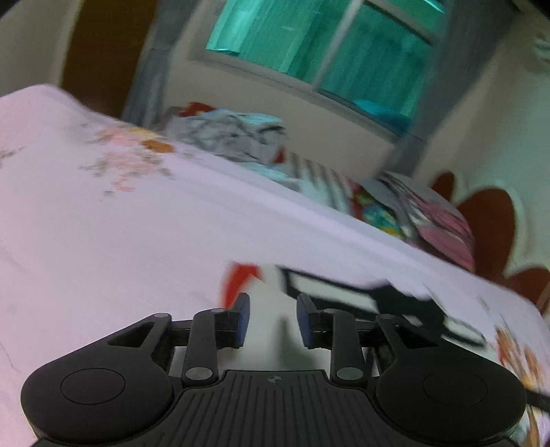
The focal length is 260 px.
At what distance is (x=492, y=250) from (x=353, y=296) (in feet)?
4.453

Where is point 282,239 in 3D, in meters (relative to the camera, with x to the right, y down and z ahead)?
(0.007, 0.001, 0.308)

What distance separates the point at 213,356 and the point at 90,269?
16.4cm

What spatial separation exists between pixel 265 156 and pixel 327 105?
714 millimetres

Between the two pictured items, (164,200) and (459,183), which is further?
(459,183)

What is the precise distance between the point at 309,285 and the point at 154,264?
0.149 metres

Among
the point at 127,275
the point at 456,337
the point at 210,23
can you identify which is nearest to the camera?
the point at 127,275

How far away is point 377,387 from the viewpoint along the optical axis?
0.176ft

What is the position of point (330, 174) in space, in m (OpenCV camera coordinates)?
(0.349, -0.422, 1.618)

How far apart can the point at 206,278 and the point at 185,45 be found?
69.43 inches

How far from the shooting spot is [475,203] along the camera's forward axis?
125.1 cm

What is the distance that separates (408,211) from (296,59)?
4.169 feet

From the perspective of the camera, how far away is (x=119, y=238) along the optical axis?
0.206 meters

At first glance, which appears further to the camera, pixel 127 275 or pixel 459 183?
pixel 459 183

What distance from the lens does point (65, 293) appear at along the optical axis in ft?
0.461

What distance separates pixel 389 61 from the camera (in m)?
1.397

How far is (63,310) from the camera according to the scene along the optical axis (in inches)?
5.16

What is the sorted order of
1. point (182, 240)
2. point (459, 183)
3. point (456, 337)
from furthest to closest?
point (459, 183), point (456, 337), point (182, 240)

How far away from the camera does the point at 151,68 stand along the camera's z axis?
4.006 feet

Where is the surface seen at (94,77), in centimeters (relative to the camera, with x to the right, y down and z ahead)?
(-136.4, -120.9, 126.9)

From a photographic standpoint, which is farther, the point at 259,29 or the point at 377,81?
the point at 377,81

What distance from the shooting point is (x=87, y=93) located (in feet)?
4.332

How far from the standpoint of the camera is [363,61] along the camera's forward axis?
1422 millimetres
